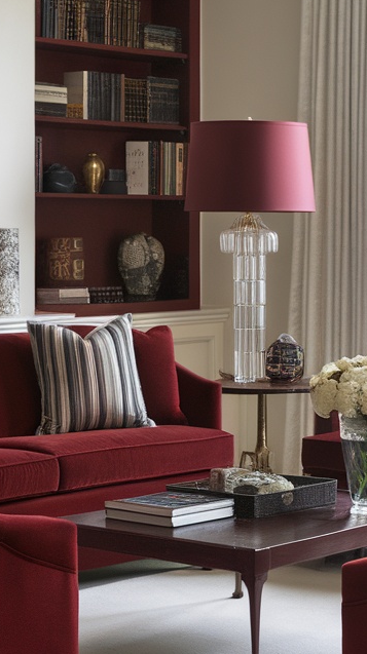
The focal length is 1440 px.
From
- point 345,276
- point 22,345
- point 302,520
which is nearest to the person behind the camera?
point 302,520

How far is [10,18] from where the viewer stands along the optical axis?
6096 millimetres

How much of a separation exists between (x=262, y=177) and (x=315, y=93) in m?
1.24

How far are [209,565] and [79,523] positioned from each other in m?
0.47

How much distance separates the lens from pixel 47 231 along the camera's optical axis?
22.3 ft

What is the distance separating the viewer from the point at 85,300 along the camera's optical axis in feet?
21.6

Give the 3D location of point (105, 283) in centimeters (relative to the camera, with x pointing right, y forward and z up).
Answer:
(-38, 707, 21)

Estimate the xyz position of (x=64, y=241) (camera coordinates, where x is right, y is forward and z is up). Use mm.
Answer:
(-549, 6617, 393)

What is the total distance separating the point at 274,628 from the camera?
4591 mm

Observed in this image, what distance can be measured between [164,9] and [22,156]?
4.99ft

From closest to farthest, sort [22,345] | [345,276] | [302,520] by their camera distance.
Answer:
[302,520]
[22,345]
[345,276]

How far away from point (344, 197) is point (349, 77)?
541 millimetres

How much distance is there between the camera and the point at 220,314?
23.4 feet

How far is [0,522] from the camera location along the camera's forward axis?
3.29 meters

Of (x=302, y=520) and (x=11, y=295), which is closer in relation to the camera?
(x=302, y=520)

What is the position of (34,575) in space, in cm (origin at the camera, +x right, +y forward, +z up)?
(-35, 337, -58)

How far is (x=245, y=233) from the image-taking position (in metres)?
5.79

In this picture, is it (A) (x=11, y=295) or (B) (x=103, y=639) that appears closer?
(B) (x=103, y=639)

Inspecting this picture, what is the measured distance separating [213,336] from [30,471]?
8.38 feet

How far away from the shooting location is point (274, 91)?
271 inches

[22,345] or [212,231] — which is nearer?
[22,345]

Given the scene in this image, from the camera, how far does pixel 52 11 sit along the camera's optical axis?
650 cm

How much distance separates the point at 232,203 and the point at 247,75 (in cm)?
170
